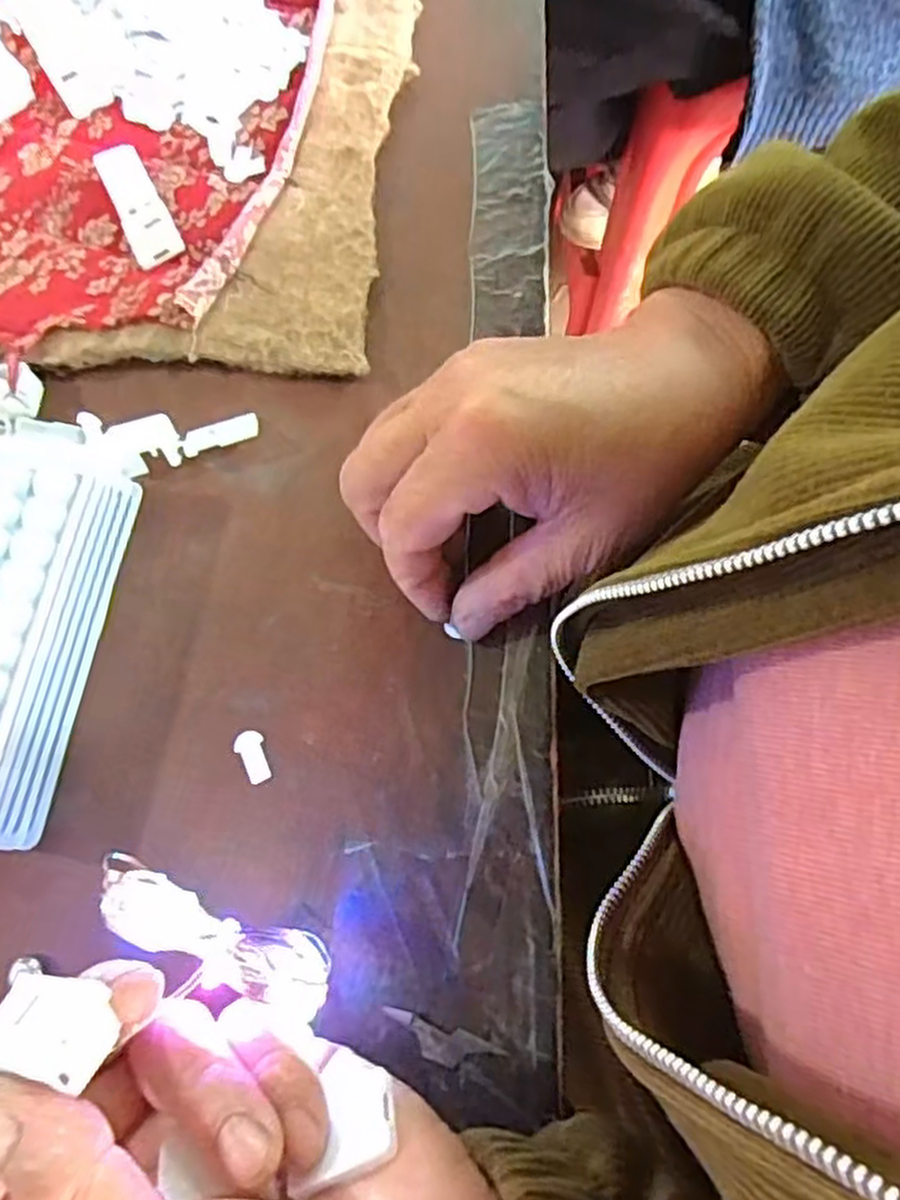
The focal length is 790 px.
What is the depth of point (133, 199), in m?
0.315
